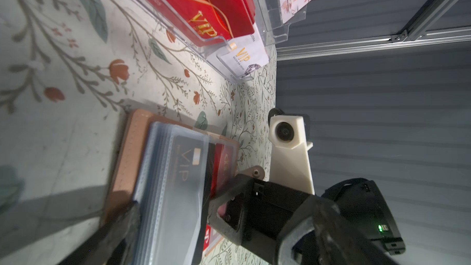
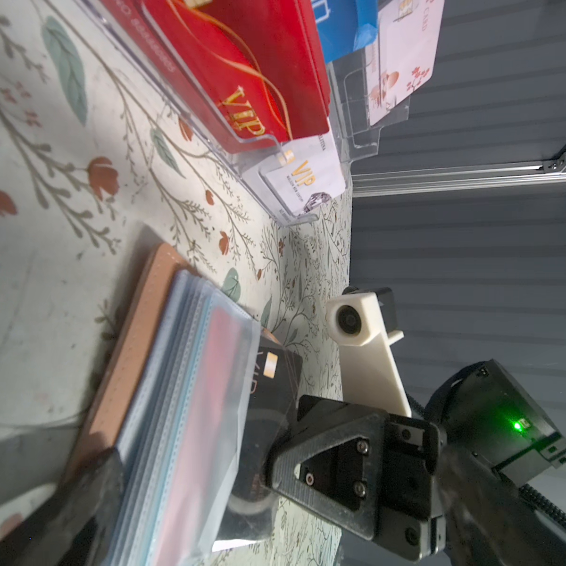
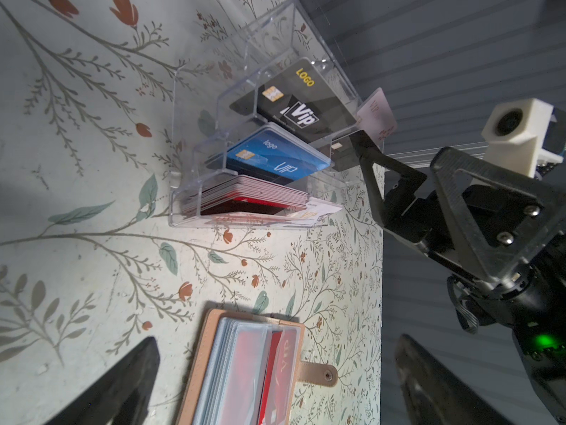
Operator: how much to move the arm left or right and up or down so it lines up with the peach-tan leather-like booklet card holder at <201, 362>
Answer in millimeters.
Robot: Left by 52 millimetres, down by 82 millimetres.
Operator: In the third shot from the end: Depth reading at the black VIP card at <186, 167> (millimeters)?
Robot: 122 millimetres.
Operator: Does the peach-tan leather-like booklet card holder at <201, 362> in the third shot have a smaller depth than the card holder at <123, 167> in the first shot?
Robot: Nope.
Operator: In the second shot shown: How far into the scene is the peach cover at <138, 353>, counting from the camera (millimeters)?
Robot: 106 millimetres.
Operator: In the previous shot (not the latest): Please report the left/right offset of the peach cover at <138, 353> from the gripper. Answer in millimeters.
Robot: Left by 45 millimetres.
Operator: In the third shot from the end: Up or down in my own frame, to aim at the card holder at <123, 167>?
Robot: Up.
